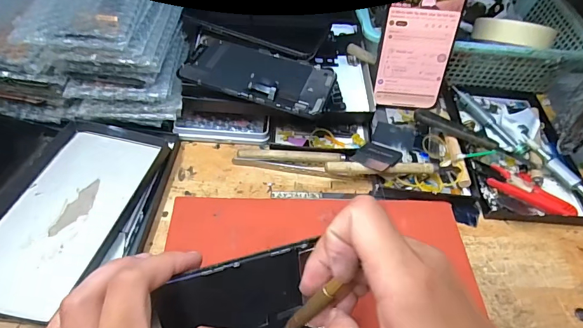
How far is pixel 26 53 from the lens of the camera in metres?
0.330

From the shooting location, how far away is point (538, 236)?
35.3cm

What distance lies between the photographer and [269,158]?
1.261 ft

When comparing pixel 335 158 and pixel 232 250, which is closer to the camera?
pixel 232 250

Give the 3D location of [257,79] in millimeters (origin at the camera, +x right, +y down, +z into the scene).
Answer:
(-31, -77, 356)

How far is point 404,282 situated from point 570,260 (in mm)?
255

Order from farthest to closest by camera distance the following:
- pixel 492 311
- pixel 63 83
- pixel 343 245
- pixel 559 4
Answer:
pixel 559 4 → pixel 63 83 → pixel 492 311 → pixel 343 245

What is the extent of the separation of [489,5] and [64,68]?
48.8 centimetres

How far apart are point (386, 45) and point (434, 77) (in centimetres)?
6.5

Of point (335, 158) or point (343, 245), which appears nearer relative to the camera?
point (343, 245)

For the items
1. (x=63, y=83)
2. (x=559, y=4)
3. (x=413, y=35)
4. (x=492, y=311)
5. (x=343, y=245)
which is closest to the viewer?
(x=343, y=245)

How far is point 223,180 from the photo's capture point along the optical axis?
0.374m

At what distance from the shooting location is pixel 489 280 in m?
0.322

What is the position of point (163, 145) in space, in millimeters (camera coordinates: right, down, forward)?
(-118, -17, 357)

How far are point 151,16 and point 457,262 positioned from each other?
347mm

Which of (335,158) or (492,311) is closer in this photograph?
(492,311)

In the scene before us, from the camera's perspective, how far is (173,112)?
37.3 centimetres

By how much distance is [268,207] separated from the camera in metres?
0.352

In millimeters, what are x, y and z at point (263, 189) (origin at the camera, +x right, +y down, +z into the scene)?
(-27, 24, 370)

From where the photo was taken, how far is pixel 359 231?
19.0cm

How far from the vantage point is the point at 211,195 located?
36.2cm

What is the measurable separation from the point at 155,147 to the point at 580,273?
386mm

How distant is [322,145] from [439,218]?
13.2 centimetres
